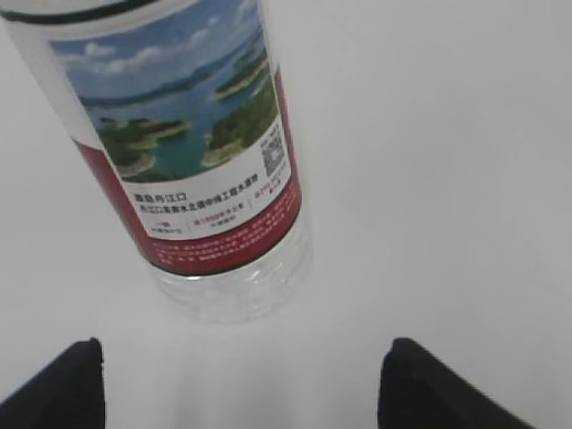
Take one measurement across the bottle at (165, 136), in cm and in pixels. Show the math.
Real size ≈ 5.7 cm
Opposite edges: (97, 177), (278, 69)
Size in pixels = √((278 − 97)² + (177 − 69)²) = 211 px
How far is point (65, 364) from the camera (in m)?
0.102
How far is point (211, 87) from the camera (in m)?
0.125
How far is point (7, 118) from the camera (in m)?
0.306
